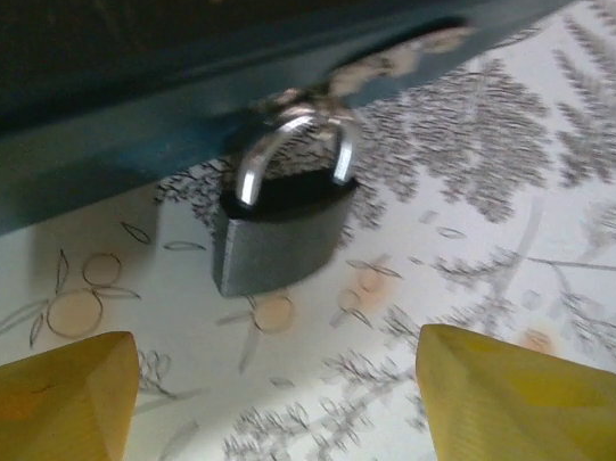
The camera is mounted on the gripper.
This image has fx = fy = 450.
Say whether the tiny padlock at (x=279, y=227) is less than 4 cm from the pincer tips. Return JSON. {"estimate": true}
